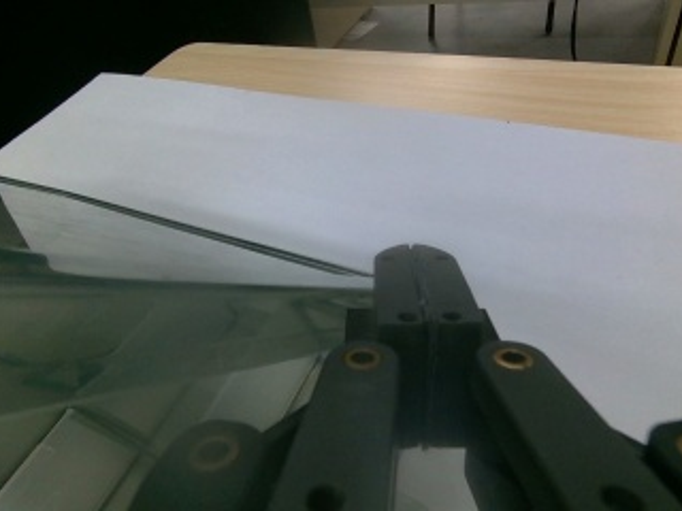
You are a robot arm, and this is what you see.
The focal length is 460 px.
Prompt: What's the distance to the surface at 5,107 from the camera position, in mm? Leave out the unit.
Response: 671

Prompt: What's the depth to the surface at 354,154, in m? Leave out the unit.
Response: 0.267

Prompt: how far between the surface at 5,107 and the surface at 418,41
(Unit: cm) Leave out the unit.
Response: 143.9

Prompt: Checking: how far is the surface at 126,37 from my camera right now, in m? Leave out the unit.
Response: 0.782

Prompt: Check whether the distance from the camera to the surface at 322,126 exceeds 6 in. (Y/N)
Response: Y

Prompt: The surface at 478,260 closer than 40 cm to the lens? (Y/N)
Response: Y

